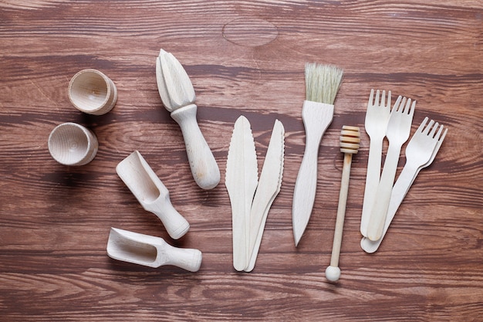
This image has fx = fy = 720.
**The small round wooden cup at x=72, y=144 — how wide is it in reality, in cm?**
5.3 centimetres

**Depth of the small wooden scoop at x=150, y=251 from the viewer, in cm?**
Approximately 77.7 centimetres.

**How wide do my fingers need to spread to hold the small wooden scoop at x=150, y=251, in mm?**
About 32 millimetres.

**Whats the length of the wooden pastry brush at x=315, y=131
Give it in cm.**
around 19.5 centimetres

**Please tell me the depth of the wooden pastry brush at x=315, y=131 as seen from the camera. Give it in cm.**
Roughly 77.8 centimetres from the viewpoint.

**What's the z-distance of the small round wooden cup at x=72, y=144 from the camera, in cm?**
Depth: 78.5 centimetres.

